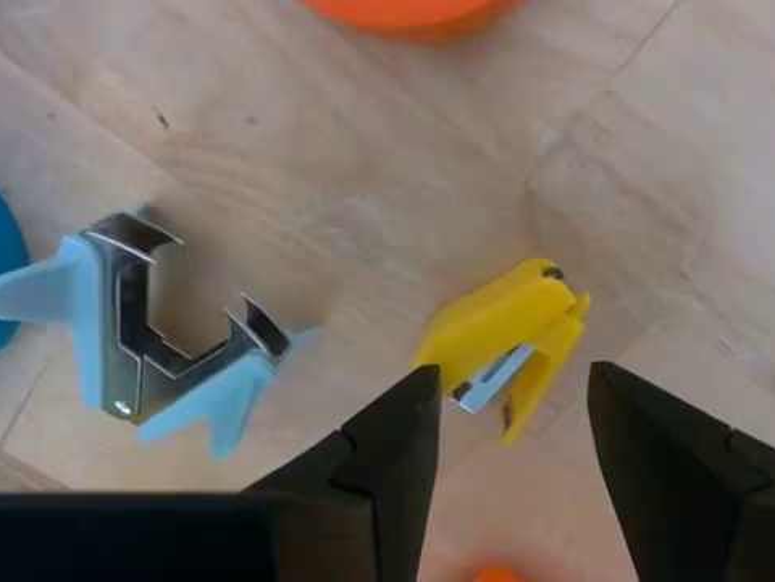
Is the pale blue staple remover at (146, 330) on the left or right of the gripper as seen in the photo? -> left
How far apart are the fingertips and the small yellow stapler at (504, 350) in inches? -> 0.3
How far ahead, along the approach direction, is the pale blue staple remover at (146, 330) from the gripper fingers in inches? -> 0.3
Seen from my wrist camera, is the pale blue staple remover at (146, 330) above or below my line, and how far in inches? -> 0.3 up
